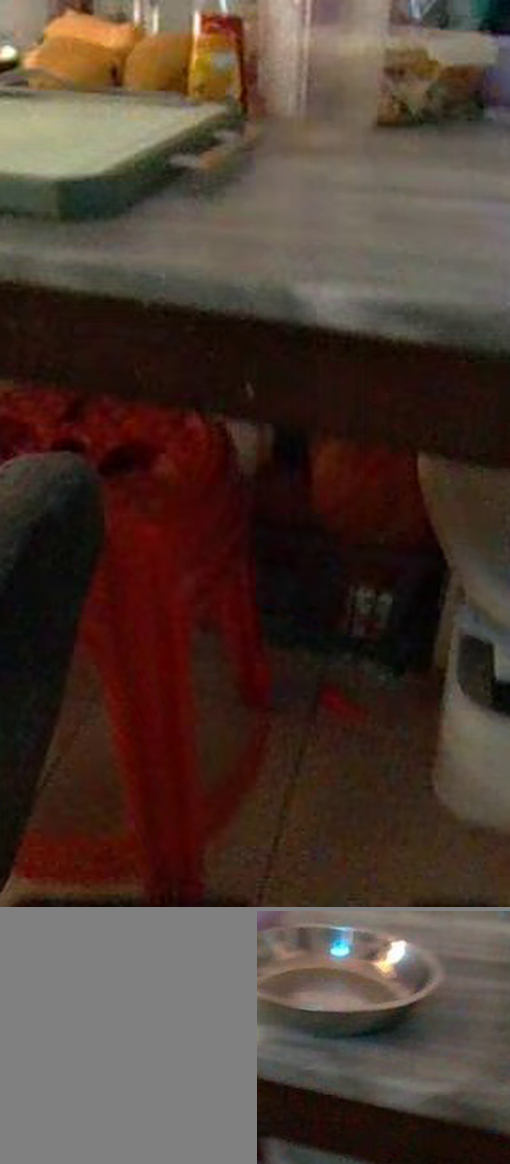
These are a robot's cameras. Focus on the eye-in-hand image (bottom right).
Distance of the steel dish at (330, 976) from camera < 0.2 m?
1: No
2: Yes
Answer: 1
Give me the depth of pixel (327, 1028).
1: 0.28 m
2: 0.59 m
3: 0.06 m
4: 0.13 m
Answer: 1
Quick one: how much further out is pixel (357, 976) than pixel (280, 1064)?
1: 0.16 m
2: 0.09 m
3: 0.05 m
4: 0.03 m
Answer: 2
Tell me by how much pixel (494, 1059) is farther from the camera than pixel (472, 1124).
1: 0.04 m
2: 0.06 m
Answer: 1
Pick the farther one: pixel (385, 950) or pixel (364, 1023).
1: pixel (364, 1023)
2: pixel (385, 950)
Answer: 2
